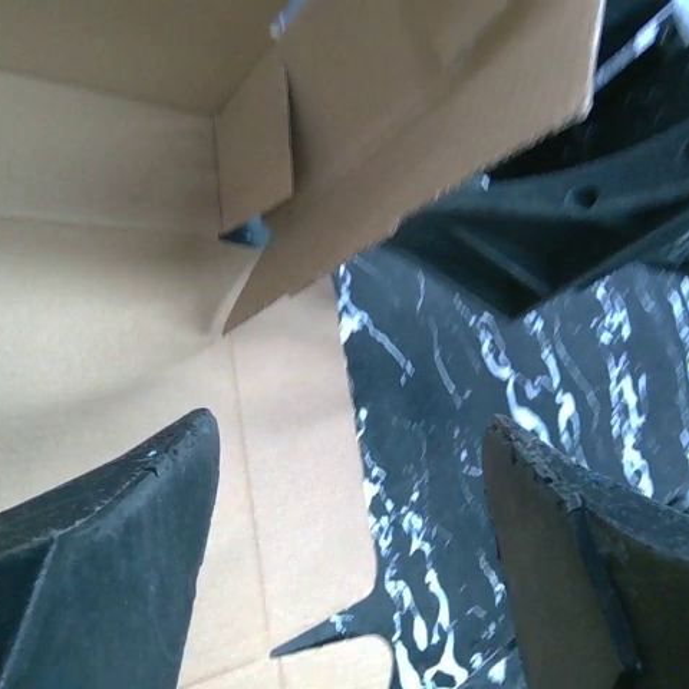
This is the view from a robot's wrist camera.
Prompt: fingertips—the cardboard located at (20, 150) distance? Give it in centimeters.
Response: 18.2 cm

